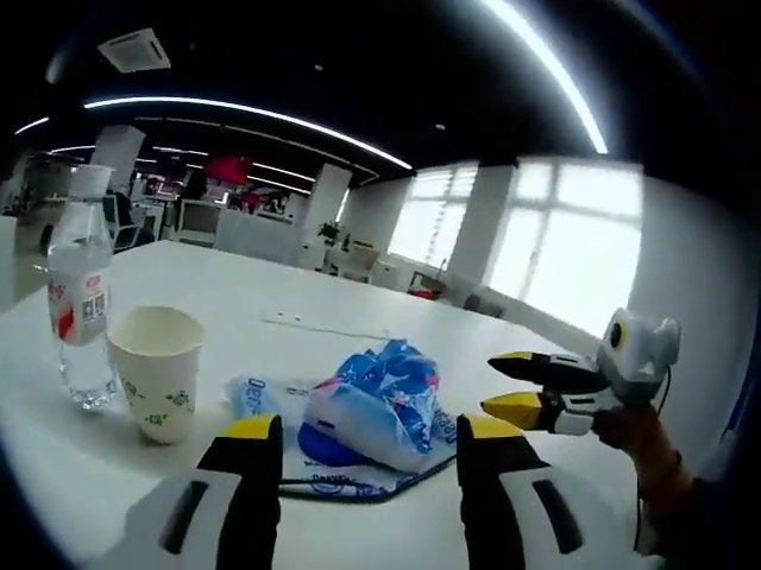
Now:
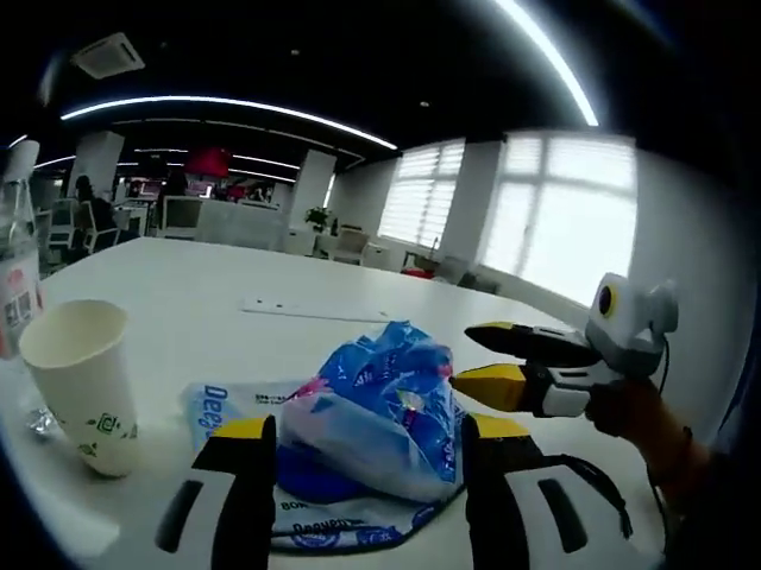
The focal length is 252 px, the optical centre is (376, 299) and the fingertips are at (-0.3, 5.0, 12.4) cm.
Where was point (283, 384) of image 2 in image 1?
[307, 380]
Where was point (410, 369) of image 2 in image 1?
[403, 375]
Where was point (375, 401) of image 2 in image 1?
[375, 394]
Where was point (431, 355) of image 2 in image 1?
[420, 366]
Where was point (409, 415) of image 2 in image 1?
[398, 407]
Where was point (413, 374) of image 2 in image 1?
[405, 379]
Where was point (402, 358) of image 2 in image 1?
[397, 366]
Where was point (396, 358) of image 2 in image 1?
[392, 365]
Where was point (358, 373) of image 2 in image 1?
[364, 374]
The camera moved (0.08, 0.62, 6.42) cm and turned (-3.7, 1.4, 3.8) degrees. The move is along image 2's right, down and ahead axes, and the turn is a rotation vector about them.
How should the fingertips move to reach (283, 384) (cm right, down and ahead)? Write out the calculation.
Match in image 1: (307, 380)
Lens distortion: too large to triangulate
Depth by eye ~ 18.3 cm
Right of the camera ~ -7.4 cm
Down from the camera ~ 6.7 cm
From the fingertips = (right, down, depth) - fingertips = (-7.4, 6.7, 18.3) - (-0.3, 5.0, 12.4) = (-7.1, 1.7, 5.9) cm
Would the fingertips close on that exact spot? no
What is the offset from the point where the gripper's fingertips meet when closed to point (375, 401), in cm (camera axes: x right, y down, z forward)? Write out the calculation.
Match in image 1: (375, 394)
Lens distortion: small
Without the rotation = (375, 394) rotated by (3.7, -1.4, -3.8) degrees = (375, 376)
Shift in y = 376 - 401 = -25 px
Pixels from centre = 376 - 299 = 77 px
Depth = (focal length * move down - pixels from centre * move ahead) / shift = (252 * 0.62 - 77 * 6.42) / (-25) = (156.24 - 494.34) / (-25) = -338.1 / (-25) = 13.5 cm
Right of the camera ~ -0.1 cm
Down from the camera ~ 5.8 cm
From the fingertips = (right, down, depth) - fingertips = (-0.1, 5.8, 13.5) - (-0.3, 5.0, 12.4) = (0.2, 0.8, 1.1) cm
Would the fingertips close on that exact spot? maybe
